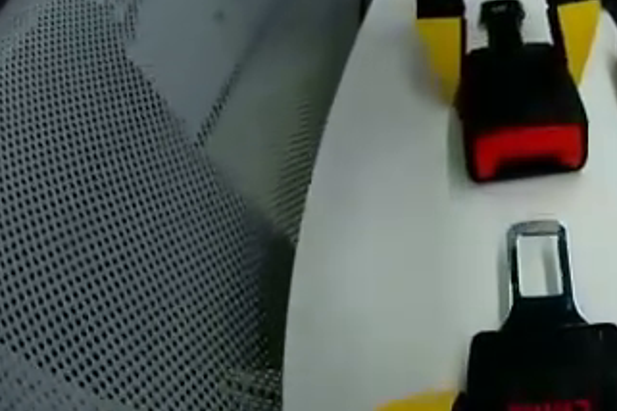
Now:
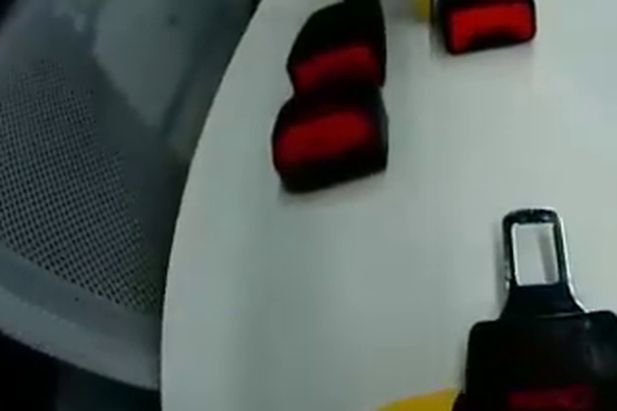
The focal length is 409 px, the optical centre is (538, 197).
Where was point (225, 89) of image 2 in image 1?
[336, 134]
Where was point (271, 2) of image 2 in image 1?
[380, 24]
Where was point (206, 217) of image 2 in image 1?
[339, 325]
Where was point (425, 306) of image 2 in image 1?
out of view
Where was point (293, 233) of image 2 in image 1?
hidden
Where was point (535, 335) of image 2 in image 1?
moved
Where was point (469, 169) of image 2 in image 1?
out of view
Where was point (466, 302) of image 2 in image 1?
out of view
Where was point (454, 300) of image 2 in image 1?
out of view
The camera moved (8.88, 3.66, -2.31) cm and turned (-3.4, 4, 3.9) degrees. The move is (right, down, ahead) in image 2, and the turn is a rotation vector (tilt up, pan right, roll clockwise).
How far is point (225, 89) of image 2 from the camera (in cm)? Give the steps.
In image 1: (336, 134)
Lens distortion: too large to triangulate
Estimated depth ≈ 20.9 cm
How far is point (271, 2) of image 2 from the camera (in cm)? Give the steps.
In image 1: (380, 24)
Lens distortion: too large to triangulate
Estimated depth ≈ 26.5 cm
